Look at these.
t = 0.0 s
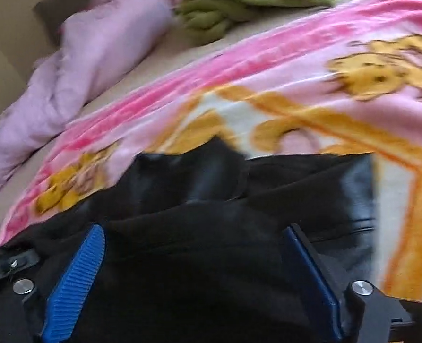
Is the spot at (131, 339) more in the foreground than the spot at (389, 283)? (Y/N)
N

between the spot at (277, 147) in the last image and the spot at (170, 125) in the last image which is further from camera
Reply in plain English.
Between the spot at (277, 147) in the last image and the spot at (170, 125) in the last image, the greater distance from the camera belongs to the spot at (170, 125) in the last image.

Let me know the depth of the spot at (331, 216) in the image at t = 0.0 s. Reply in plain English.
Along the camera's viewing axis, the spot at (331, 216) in the image at t = 0.0 s is 20.0cm out.

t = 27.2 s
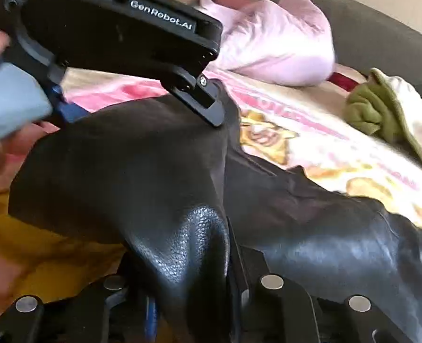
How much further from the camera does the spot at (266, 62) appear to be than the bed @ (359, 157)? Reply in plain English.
With the bed @ (359, 157) set to zero depth, the spot at (266, 62) sits at 36.8cm.

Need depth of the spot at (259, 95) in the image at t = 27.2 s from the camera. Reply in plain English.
The distance between the camera and the spot at (259, 95) in the image at t = 27.2 s comes out to 65.3cm.

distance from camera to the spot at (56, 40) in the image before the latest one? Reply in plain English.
The spot at (56, 40) in the image before the latest one appears at a camera distance of 190.5cm.

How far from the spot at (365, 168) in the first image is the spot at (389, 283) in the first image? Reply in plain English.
Taking depth into account, the spot at (389, 283) in the first image and the spot at (365, 168) in the first image are 9.5cm apart.

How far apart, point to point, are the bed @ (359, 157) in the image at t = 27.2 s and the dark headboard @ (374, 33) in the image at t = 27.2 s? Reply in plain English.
The distance of the bed @ (359, 157) in the image at t = 27.2 s from the dark headboard @ (374, 33) in the image at t = 27.2 s is about 161.3cm.

